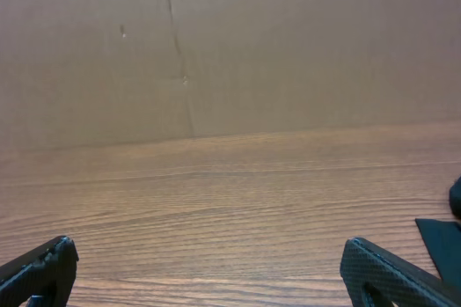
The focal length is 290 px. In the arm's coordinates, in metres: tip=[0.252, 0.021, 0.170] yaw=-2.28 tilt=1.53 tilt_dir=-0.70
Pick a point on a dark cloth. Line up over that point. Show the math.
Dark cloth: at (458, 244)
Spot straight below the gripper: below the picture
Gap right in the picture ≈ 0.241 m
Gap up in the picture ≈ 0.153 m
Picture right, in the arm's axes = (cos(yaw), sin(yaw)) = (cos(-2.28), sin(-2.28)) = (-0.651, -0.759)
Picture up, in the arm's axes = (-sin(yaw), cos(yaw)) = (0.759, -0.651)
Move = gap right × picture right + gap up × picture up = 0.241 × (-0.651, -0.759) + 0.153 × (0.759, -0.651) = (-0.041, -0.283) m
Target = tip + move = (0.252, 0.021) + (-0.041, -0.283) = (0.211, -0.262) m
Length of the move = √((-0.041)² + (-0.283)²) = 0.286 m
Lined up to begin with (within 0.02 m)? 0.286 ≥ 0.02, so no
